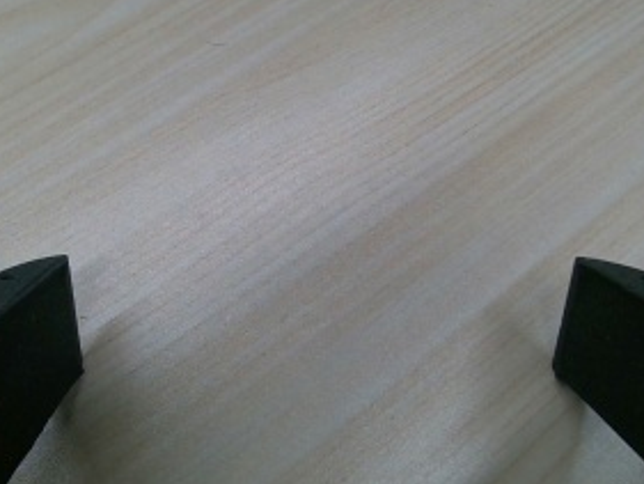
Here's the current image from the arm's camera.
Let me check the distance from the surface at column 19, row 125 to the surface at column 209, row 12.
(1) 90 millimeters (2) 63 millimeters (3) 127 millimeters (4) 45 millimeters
1
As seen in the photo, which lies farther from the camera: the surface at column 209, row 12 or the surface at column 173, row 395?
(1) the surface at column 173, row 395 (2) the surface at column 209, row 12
2
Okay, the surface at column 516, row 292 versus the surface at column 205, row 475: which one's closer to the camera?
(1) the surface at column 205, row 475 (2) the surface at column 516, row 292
1
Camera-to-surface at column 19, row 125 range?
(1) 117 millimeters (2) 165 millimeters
2
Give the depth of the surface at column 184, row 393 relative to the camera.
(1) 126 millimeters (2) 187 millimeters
1
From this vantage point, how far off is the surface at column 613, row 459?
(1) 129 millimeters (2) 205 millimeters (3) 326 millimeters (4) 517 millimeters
1
